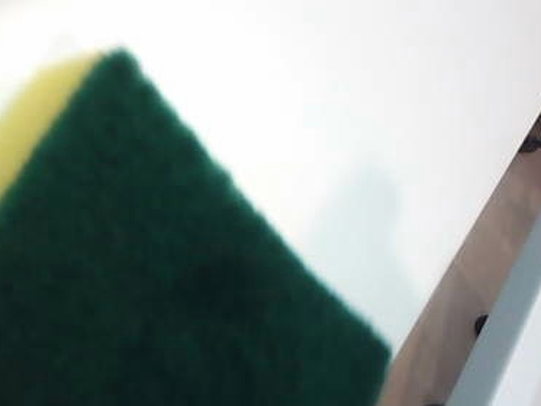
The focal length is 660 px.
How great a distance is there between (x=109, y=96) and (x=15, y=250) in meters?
0.030

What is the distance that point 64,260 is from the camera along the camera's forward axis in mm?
99

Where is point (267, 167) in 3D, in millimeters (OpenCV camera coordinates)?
(-1, -10, 179)

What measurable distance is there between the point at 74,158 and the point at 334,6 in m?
0.126

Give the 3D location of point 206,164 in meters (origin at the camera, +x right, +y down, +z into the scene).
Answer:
(-0.012, -0.007, 0.124)

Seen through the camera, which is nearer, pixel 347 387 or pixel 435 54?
pixel 347 387

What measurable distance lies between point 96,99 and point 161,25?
0.053 metres

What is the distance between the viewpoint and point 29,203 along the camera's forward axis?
0.312ft

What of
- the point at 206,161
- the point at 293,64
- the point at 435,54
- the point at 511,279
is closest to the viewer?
the point at 206,161

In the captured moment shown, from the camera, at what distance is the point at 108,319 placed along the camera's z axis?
10.5 cm

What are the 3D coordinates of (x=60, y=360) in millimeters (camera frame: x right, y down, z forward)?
(-32, 24, 98)

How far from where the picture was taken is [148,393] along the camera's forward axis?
0.367 feet

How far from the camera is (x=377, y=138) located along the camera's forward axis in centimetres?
22.1

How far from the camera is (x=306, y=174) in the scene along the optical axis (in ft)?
0.628

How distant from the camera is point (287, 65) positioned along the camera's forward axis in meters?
0.187

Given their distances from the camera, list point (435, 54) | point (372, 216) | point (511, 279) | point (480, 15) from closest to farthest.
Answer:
point (372, 216), point (435, 54), point (480, 15), point (511, 279)

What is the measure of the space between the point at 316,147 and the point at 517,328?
19.7cm

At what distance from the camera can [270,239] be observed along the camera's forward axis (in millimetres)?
137

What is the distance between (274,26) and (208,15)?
25 millimetres

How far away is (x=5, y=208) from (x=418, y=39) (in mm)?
186

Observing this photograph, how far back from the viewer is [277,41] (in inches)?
7.25

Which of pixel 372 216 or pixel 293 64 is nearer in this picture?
pixel 293 64

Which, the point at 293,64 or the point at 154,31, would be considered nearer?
the point at 154,31
